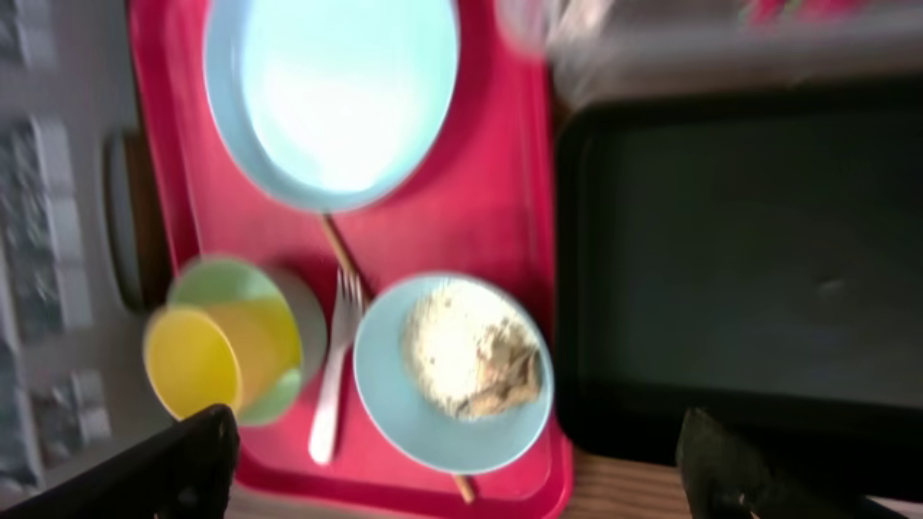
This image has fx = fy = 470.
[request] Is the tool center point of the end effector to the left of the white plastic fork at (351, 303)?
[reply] Nope
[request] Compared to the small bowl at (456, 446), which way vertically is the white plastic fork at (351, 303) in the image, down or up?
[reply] Up
